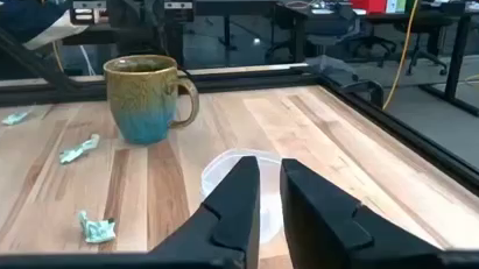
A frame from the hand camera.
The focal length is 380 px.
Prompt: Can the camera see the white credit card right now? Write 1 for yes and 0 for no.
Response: 0

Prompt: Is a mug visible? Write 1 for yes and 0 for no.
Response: 1

